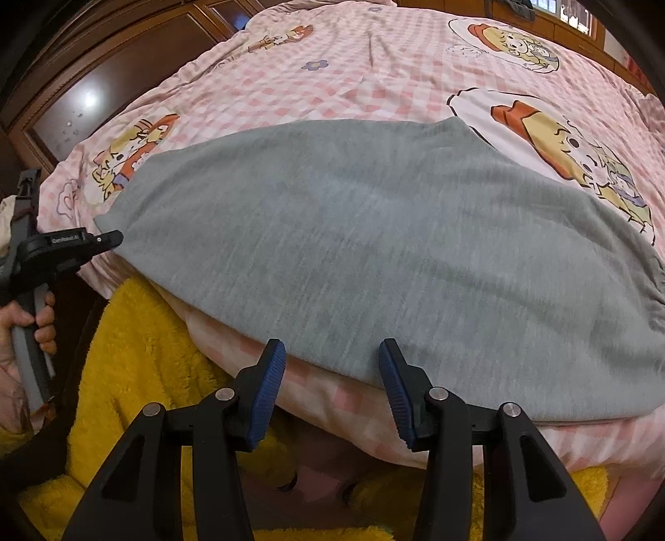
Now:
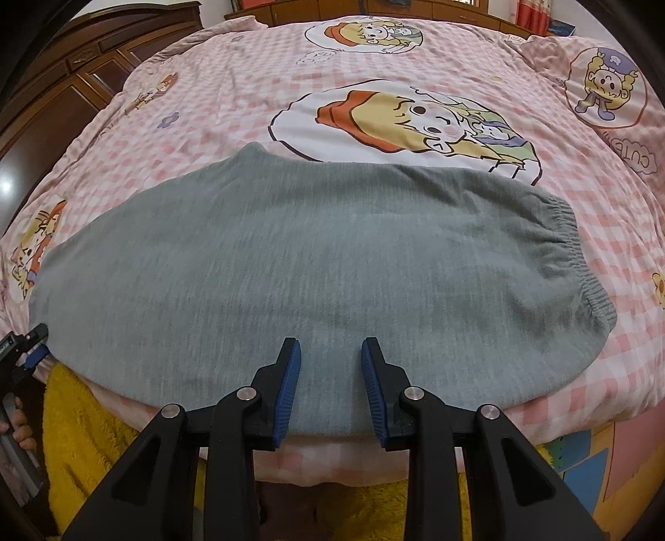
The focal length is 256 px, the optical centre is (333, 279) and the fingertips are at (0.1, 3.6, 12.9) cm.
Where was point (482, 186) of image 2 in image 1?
[629, 237]
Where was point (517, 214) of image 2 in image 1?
[643, 271]
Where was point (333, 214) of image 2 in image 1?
[539, 214]
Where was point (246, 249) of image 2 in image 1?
[470, 218]
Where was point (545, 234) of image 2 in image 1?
[657, 294]
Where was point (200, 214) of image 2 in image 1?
[405, 166]
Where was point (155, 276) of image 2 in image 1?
[352, 213]
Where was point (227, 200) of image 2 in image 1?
[438, 162]
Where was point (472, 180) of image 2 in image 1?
[625, 230]
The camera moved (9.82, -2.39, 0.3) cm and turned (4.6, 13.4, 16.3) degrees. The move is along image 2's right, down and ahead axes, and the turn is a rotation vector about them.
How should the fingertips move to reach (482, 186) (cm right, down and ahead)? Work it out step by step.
Match in image 1: (629, 237)
Lens distortion: too large to triangulate
Depth ≈ 16.1 cm
Right of the camera ≈ 11.3 cm
Down from the camera ≈ -7.1 cm
From the fingertips = (right, down, depth) - fingertips = (11.3, -7.1, 16.1) - (0.1, 3.6, 12.9) = (11.2, -10.7, 3.2) cm
Between the fingers? no
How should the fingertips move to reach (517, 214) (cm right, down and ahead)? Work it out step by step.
Match in image 1: (643, 271)
Lens distortion: too large to triangulate
Depth ≈ 15.2 cm
Right of the camera ≈ 13.9 cm
Down from the camera ≈ -4.9 cm
From the fingertips = (right, down, depth) - fingertips = (13.9, -4.9, 15.2) - (0.1, 3.6, 12.9) = (13.8, -8.5, 2.3) cm
Between the fingers? no
